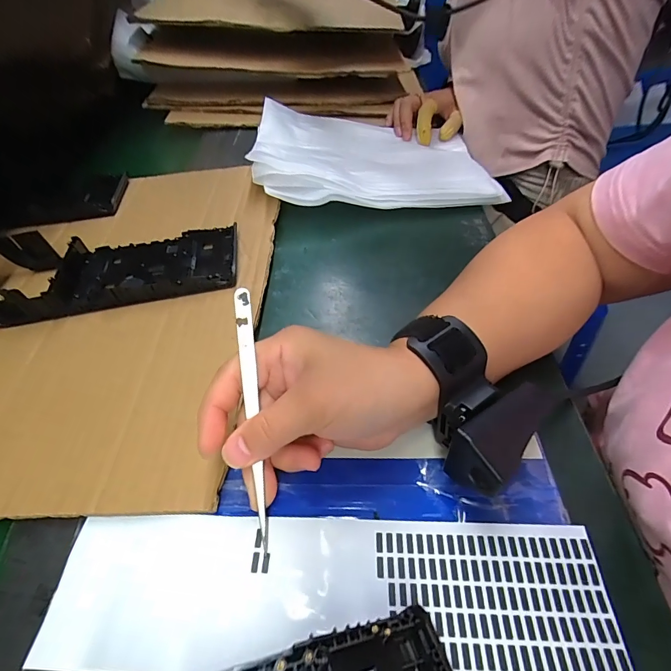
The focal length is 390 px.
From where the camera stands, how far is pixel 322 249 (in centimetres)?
37.2

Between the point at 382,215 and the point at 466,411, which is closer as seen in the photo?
the point at 466,411

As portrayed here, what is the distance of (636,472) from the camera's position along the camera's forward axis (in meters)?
0.210

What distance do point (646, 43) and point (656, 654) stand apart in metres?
0.618

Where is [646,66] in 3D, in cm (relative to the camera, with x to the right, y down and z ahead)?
(40.7, -35.3, 50.6)

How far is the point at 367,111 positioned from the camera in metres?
0.574

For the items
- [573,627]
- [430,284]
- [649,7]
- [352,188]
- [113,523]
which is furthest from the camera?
[649,7]

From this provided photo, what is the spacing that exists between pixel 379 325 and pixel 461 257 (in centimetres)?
12.1

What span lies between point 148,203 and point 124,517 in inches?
13.64

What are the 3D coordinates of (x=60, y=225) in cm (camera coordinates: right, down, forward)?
(-29.2, -11.7, 40.9)

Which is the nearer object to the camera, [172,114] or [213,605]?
[213,605]

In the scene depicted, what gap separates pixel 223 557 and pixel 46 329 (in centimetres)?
23.5

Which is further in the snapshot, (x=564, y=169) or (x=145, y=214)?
(x=564, y=169)

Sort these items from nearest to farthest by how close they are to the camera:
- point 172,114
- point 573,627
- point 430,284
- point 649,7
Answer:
point 573,627, point 430,284, point 649,7, point 172,114

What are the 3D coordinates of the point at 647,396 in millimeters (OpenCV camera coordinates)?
(179, 35, 222)

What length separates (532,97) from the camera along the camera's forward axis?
1.623 feet

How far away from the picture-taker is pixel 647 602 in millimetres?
196

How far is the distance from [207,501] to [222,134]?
0.509 meters

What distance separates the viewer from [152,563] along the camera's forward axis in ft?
0.644

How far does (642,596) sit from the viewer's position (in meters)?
0.197

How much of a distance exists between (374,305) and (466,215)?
0.555 feet

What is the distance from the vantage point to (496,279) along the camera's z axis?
0.247 meters

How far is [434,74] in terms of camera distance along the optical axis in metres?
0.731
